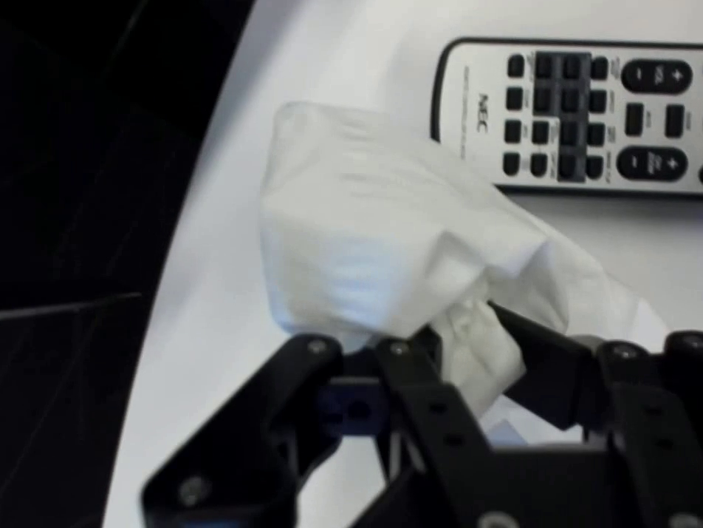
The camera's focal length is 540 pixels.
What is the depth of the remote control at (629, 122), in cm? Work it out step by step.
Physical span ≈ 5.0 cm
Endpoints: (627, 191), (632, 43)
Span in pixels = √((632 - 627)² + (191 - 43)²) = 148 px
Distance from the camera = focal length · physical span / span in pixels = 540 · 5.0 / 148 = 18.2 cm
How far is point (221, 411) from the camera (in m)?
0.101
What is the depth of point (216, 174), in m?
0.203
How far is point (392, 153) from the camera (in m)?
0.152
